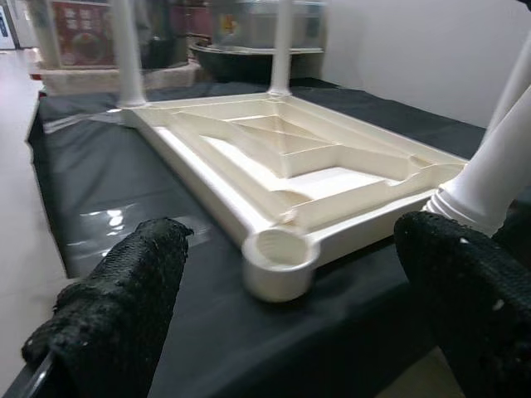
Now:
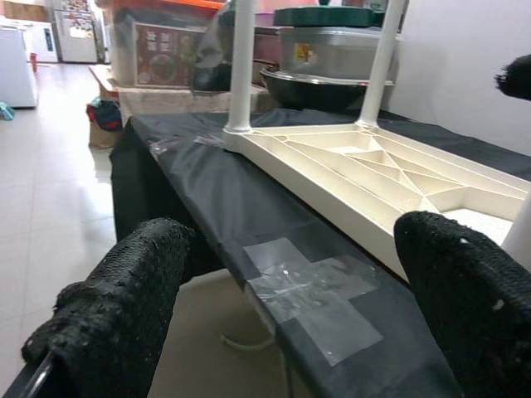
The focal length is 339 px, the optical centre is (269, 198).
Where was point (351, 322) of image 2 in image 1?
hidden
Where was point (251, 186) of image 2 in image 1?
[129, 159]
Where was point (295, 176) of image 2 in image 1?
[165, 145]
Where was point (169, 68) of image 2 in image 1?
[95, 47]
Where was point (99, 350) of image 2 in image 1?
on the gripper
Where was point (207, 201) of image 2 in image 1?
[73, 176]
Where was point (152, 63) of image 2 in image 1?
[75, 42]
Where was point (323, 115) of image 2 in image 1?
[245, 86]
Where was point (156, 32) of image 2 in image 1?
[74, 9]
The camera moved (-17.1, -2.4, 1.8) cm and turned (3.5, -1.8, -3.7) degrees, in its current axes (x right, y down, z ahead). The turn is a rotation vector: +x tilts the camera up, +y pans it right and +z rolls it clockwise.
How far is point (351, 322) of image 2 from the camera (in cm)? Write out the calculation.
In image 1: hidden, so can't triangulate
Depth by eye ≈ 28.5 cm
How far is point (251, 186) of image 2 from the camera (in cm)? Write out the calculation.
In image 1: (129, 159)
Lens distortion: small
Without the rotation = (129, 159) rotated by (-3.5, 1.8, 3.7) degrees = (144, 172)
Shift in x = 144 − 251 = -107 px
Pixels from centre = 144 − 269 = -125 px
Depth = (focal length × move right − pixels from centre × move ahead) ÷ shift = (339 × (-17.1) − (-125) × 1.8) ÷ (-107) = (-5796.9 − (-225)) ÷ (-107) = -5571.9 ÷ (-107) = 52.1 cm
